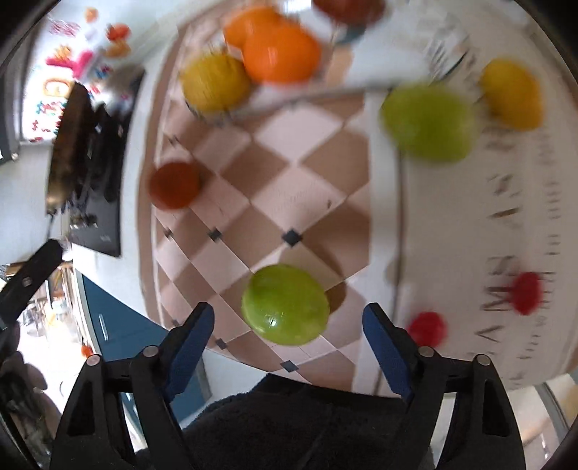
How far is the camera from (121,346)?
84.9cm

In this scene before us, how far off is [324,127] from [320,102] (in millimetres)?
25

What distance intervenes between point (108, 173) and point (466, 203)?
0.556 m

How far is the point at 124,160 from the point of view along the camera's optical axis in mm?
307

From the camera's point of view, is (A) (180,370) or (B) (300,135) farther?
(B) (300,135)

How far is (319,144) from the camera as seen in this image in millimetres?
162

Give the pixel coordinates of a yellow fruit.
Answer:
(510, 94)

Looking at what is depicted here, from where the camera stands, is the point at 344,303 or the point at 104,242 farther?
the point at 104,242

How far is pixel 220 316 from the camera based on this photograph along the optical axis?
221mm

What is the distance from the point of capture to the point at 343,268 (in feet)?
0.536

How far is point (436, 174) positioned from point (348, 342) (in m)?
0.147

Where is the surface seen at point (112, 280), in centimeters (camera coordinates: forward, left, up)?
(36.4, 37.6, -7.4)

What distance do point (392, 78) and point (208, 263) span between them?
240 mm

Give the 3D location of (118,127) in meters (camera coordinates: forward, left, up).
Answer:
(0.319, 0.357, 0.249)

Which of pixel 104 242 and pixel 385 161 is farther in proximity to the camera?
pixel 104 242

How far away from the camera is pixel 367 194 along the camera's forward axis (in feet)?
0.495

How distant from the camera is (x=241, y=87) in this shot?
149 mm

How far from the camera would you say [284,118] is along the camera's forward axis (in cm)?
17.3
